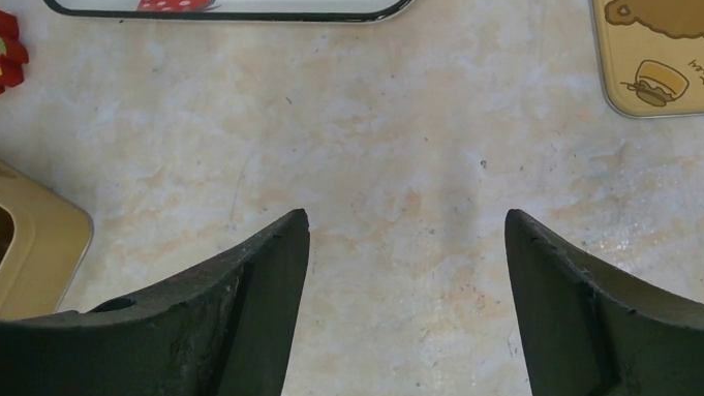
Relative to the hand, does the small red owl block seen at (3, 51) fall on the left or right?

Left

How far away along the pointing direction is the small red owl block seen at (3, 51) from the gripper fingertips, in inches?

10 in

